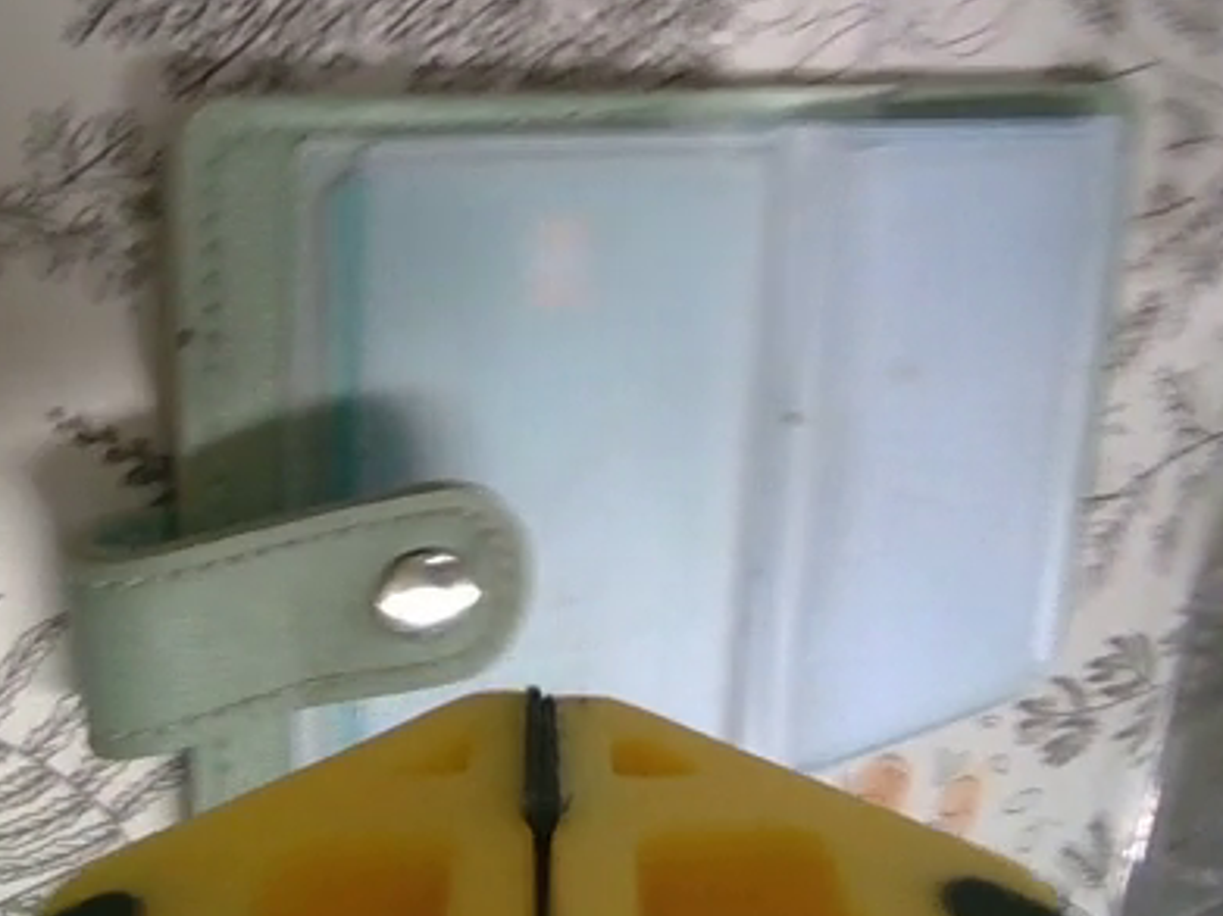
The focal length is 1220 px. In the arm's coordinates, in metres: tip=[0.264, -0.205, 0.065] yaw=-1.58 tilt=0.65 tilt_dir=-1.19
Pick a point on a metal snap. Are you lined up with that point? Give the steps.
Metal snap: at (426, 592)
Spot straight below the gripper: (342, 595)
Offset right in the image ≈ 0.008 m
Offset up in the image ≈ -0.001 m
Image right, in the arm's axes = (cos(yaw), sin(yaw)) = (cos(-1.58), sin(-1.58)) = (-0.009, -1.000)
Image up, in the arm's axes = (-sin(yaw), cos(yaw)) = (1.000, -0.009)
Move = offset right * image right + offset up * image up = 0.008 * (-0.009, -1.000) + (-0.001) * (1.000, -0.009) = (-0.001, -0.008) m
New position = tip + move = (0.264, -0.205) + (-0.001, -0.008) = (0.263, -0.213) m
Length of the move = sqrt((-0.001)^2 + (-0.008)^2) = 0.008 m
Lined up (within 0.02 m)? 0.008 < 0.02, so yes
